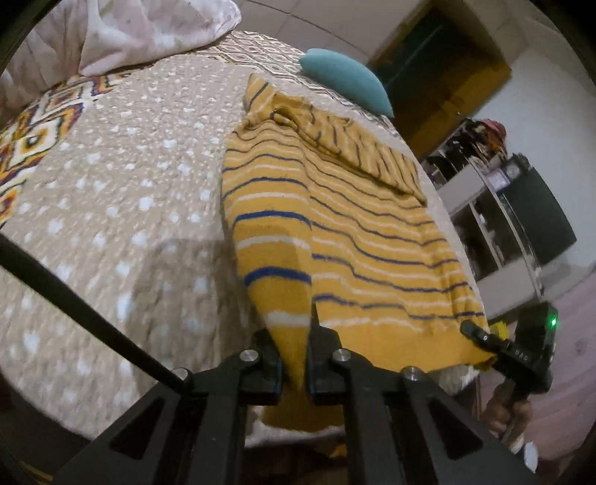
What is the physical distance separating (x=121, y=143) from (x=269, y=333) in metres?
0.26

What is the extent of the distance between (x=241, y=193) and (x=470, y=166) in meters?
2.14

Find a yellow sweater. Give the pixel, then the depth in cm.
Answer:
[335,231], 24.9 cm

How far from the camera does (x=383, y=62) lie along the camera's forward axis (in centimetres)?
213.9

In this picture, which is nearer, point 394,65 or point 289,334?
point 289,334

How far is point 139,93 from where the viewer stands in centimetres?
23.2

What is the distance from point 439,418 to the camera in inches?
1.84

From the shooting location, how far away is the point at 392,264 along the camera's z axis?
0.901 feet

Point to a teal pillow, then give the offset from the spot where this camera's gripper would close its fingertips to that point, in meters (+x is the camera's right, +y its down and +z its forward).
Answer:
(346,82), offset (0.190, -0.655, 0.538)

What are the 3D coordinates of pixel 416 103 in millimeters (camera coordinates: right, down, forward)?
(1718, -2078, 2424)

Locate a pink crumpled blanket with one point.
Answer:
[130, 33]

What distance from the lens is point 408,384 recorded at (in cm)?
6.2

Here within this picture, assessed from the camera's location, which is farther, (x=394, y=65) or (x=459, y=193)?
(x=394, y=65)

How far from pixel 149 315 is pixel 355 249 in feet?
0.70

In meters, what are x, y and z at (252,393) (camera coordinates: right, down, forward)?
(-0.015, 0.050, 0.069)

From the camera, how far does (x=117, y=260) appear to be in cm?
13.0

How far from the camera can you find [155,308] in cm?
13.1

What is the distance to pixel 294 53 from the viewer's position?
0.86 metres

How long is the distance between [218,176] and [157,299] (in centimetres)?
14.8

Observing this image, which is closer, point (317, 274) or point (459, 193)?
point (317, 274)

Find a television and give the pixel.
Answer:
(528,216)

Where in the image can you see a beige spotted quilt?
(123, 179)
